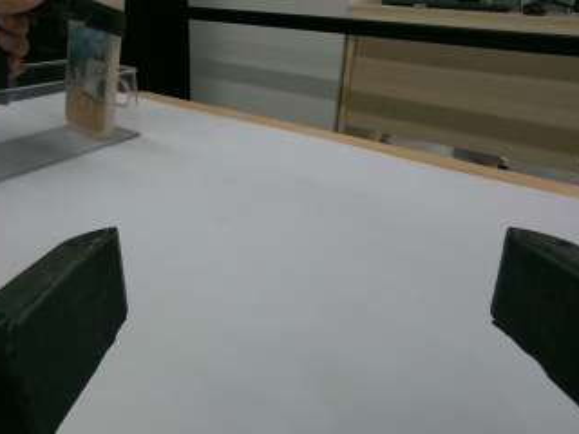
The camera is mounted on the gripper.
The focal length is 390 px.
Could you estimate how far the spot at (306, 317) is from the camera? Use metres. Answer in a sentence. From the lens, the spot at (306, 317) is about 0.212 m away.
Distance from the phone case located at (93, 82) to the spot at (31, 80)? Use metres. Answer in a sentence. The distance separating the spot at (31, 80) and the phone case located at (93, 82) is roughly 0.071 m.
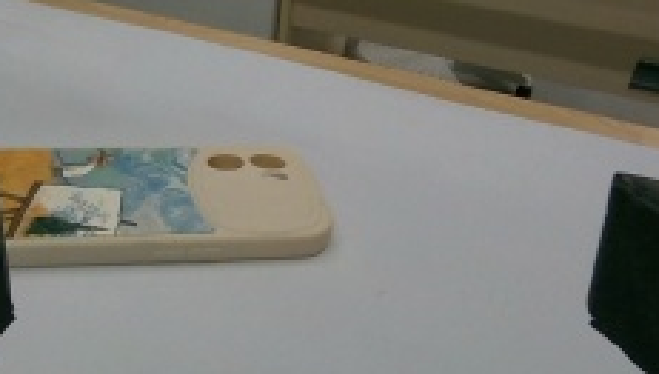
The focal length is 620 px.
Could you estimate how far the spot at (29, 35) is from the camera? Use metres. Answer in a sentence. From the lens, the spot at (29, 35) is about 0.448 m away.
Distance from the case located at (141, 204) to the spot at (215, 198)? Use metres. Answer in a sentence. The distance separating the spot at (215, 198) and the case located at (141, 204) is roughly 0.032 m.
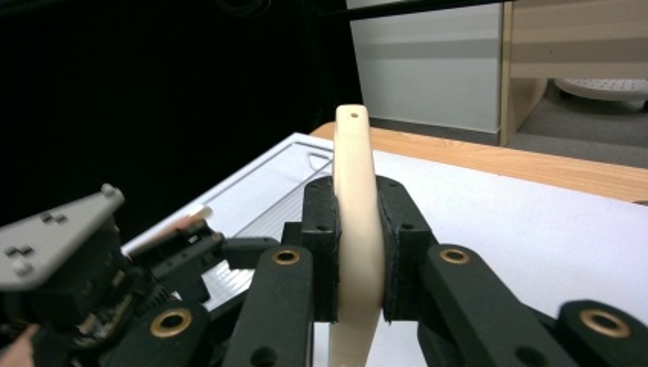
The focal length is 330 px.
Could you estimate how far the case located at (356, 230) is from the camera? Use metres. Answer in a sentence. From the lens, the case located at (356, 230) is about 0.089 m away.
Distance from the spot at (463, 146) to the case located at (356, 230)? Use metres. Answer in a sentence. The distance separating the case located at (356, 230) and the spot at (463, 146) is roughly 0.499 m.
